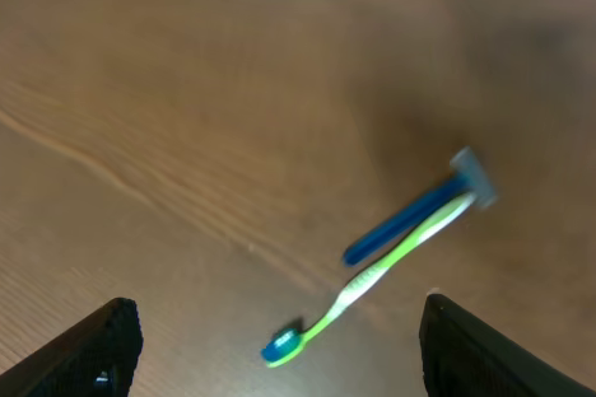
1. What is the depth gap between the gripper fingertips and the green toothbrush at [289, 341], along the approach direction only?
About 13.7 cm, forward only.
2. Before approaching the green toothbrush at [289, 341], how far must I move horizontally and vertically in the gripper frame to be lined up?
Shift 1.5 cm right and 16.2 cm down.
